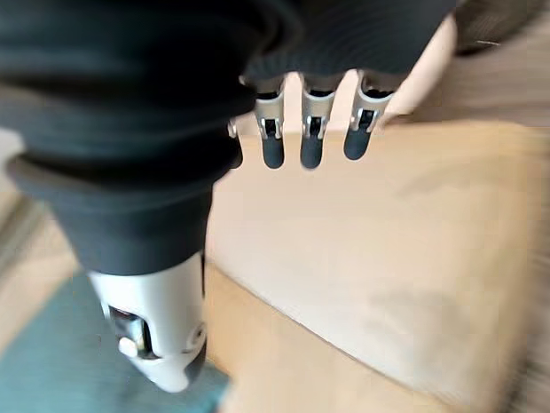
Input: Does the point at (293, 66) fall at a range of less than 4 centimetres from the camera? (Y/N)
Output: N
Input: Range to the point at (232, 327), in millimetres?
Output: approx. 453 millimetres
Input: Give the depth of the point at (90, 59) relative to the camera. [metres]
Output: approx. 0.040 metres
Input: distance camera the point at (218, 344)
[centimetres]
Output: approx. 45.4 centimetres
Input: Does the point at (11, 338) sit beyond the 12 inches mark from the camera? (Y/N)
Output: Y
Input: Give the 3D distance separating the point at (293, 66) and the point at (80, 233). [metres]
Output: approx. 0.067 metres
